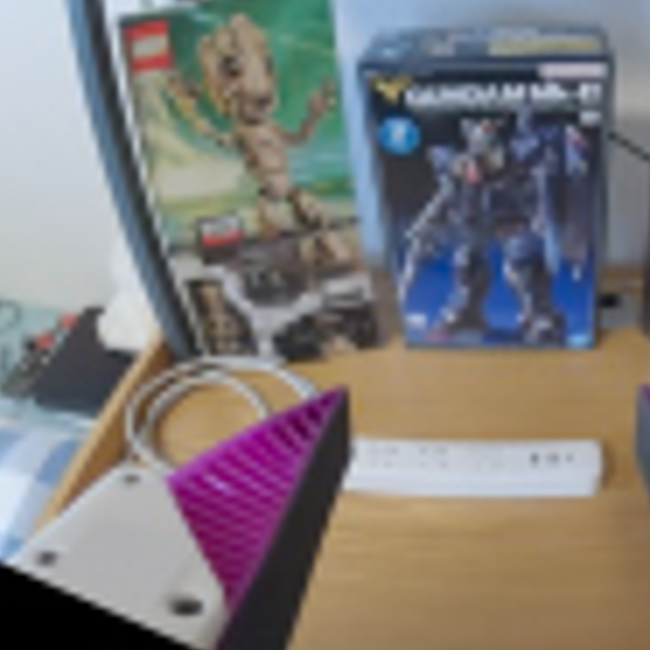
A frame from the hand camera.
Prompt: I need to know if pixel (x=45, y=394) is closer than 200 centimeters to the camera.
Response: yes

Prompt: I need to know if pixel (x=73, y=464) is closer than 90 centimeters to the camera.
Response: yes

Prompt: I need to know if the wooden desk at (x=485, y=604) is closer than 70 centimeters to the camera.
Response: yes

